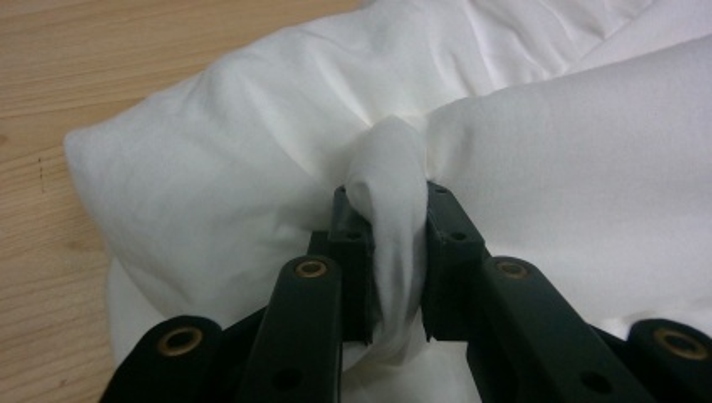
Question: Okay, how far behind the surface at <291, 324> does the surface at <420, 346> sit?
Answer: 29 millimeters

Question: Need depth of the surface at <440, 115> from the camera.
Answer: 127 millimeters

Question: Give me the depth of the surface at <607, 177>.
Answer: 118 millimeters

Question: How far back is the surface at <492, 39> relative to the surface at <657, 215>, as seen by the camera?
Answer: 45 millimeters

